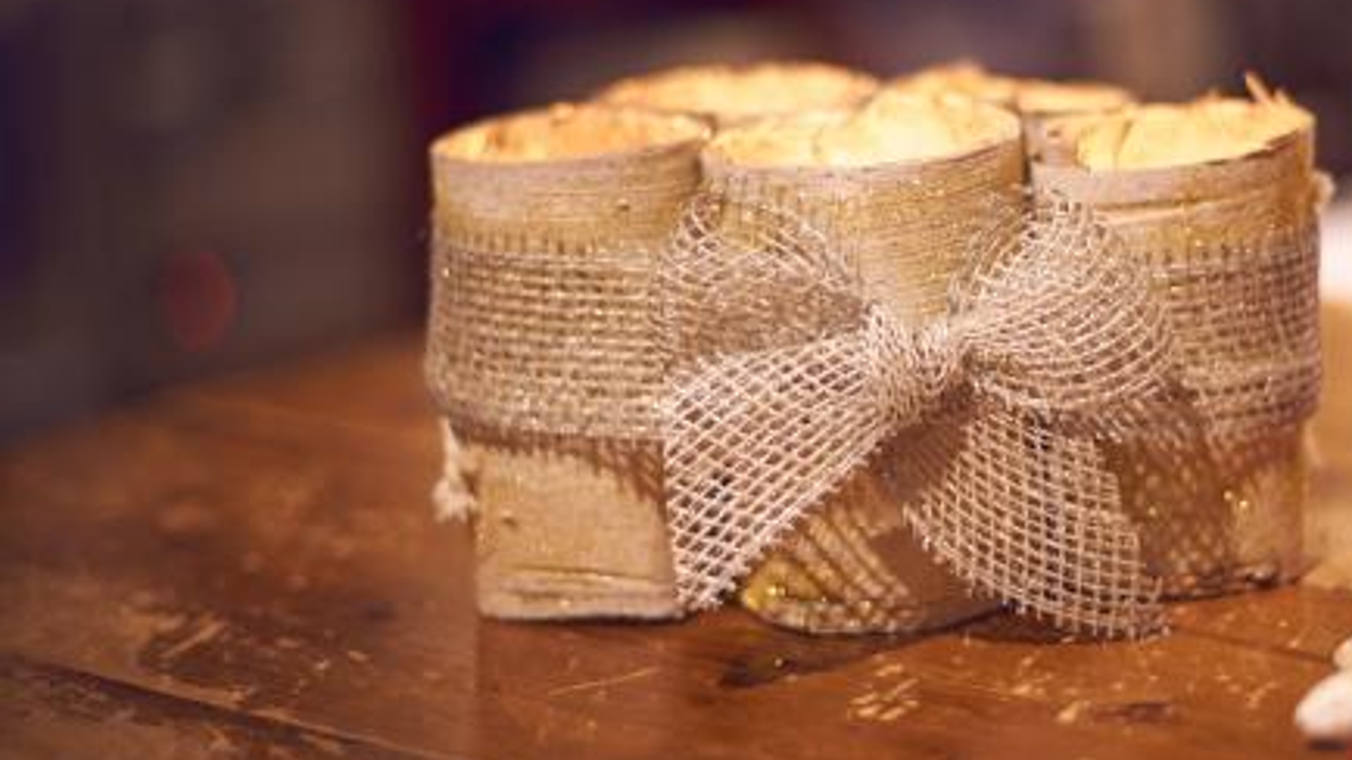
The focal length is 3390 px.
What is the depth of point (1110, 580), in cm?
55.0
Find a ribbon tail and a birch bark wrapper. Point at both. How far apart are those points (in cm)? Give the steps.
Ribbon tail: pixel (758, 456), depth ≈ 54.2 cm
Birch bark wrapper: pixel (911, 288), depth ≈ 54.5 cm
Offset in the image plane ≈ 3.6 cm
Depth offset = 54.5 − 54.2 = 0.3 cm
Straight-line distance = √(offset in the image plane² + depth offset²) = √(3.6² + 0.3²) = 3.6 cm
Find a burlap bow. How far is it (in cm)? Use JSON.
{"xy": [914, 403], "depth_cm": 53.6}
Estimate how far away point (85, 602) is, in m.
0.59
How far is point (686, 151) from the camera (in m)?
0.55
